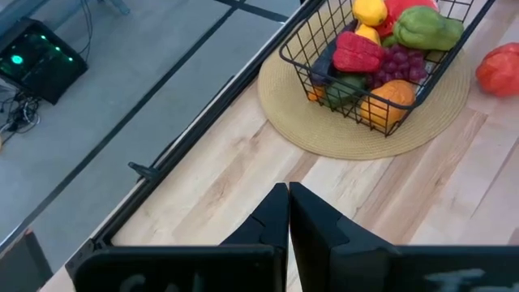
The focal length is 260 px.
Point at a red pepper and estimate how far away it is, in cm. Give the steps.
Location: (359, 53)
Edge pixels: (337, 49), (382, 60)
Apparent size = sqrt((382 - 337)**2 + (60 - 49)**2) = 46 px
Actual size ~ 7.2 cm
Depth = focal length * actual size / apparent size = 260 * 7.2 / 46 = 40.7 cm
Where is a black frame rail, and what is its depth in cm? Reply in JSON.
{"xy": [98, 242], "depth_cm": 46.8}
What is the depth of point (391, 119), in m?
0.405
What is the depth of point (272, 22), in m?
1.940
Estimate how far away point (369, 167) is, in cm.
41.9
